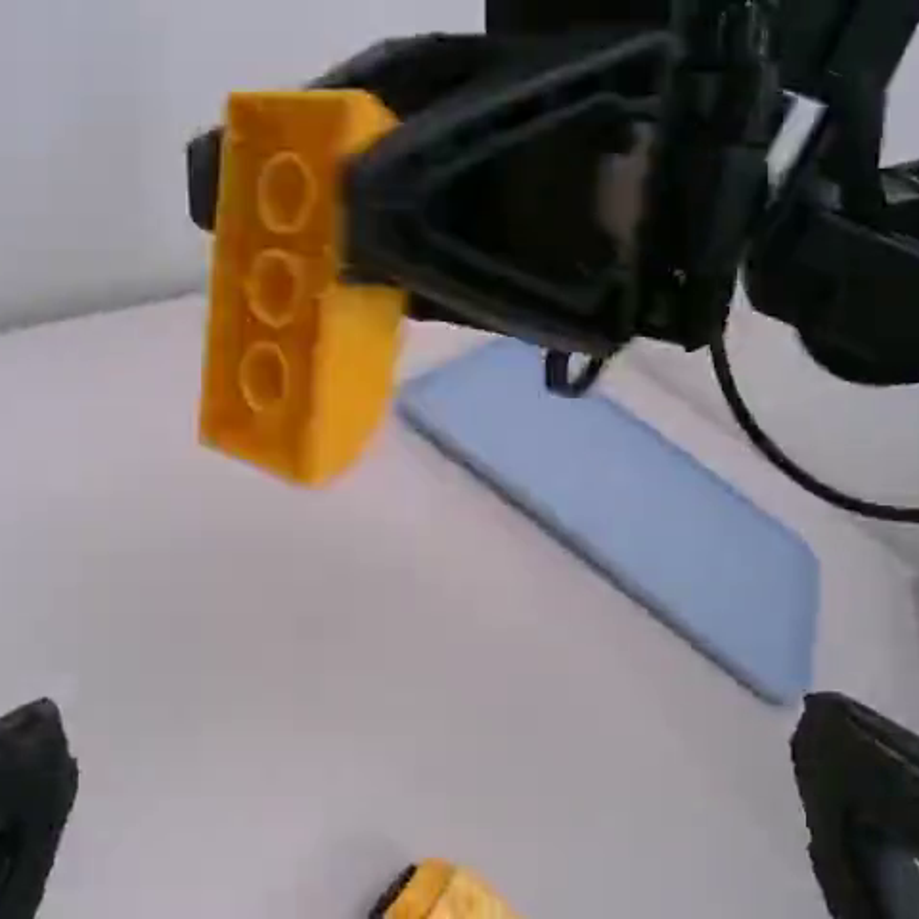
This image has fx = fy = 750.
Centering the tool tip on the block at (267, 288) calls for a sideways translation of 2.7 centimeters to the left.
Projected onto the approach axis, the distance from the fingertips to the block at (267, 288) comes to 4.9 centimeters.
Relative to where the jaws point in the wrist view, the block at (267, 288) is 4.6 centimeters up.
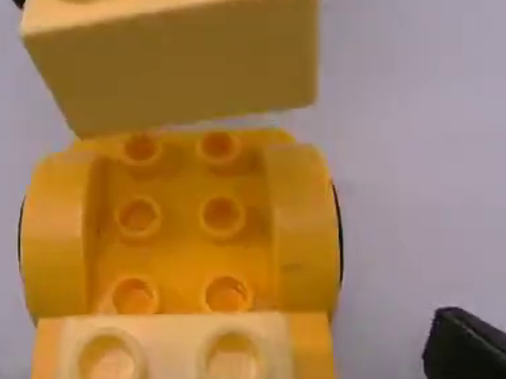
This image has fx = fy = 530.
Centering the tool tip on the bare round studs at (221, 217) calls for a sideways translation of 0.6 centimeters to the right.
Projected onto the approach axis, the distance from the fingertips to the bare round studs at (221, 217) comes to 1.4 centimeters.
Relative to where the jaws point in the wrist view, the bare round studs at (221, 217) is 1.7 centimeters up.
